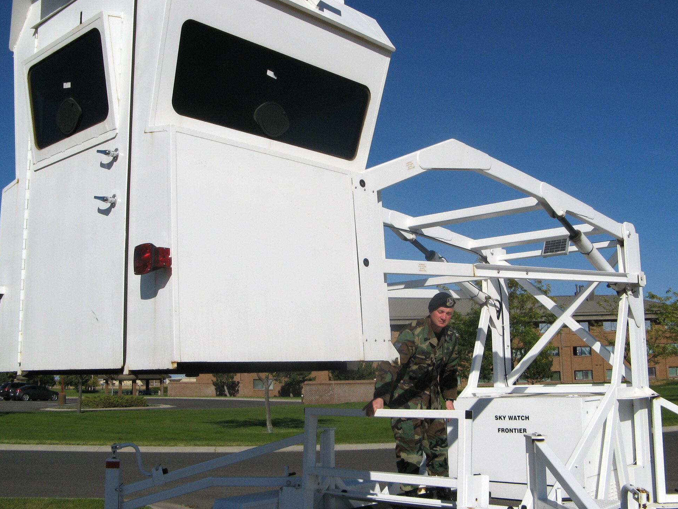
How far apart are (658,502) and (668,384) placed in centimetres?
4826

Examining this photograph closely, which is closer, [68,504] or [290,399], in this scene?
[68,504]

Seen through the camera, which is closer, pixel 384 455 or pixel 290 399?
pixel 384 455

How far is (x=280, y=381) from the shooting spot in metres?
47.3

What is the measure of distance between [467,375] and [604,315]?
27.1m

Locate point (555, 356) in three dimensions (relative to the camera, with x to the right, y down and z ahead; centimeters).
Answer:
(1909, 902, 5476)

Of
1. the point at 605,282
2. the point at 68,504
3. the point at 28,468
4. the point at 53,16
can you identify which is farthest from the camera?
the point at 28,468

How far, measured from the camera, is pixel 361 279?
387 centimetres

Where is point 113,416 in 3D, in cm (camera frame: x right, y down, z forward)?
(-875, 630, 2403)

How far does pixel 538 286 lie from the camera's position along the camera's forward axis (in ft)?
81.2

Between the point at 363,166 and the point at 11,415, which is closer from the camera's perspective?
the point at 363,166

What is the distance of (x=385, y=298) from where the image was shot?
402 cm

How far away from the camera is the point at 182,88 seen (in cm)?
355

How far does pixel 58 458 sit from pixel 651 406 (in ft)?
36.3

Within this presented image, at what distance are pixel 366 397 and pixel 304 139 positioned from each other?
33535 millimetres

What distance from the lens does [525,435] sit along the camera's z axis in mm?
3408

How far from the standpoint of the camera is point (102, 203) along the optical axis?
11.6 feet

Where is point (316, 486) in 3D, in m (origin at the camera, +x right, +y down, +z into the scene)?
(-0.14, 1.45, 3.87)

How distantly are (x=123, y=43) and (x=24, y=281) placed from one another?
1.64 metres

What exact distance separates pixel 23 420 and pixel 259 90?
21.7 meters

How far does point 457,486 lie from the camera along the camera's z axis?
10.8 feet

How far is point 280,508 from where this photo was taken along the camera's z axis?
3800mm

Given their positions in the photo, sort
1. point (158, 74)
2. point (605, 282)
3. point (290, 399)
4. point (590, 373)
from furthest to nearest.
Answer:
point (590, 373), point (290, 399), point (605, 282), point (158, 74)
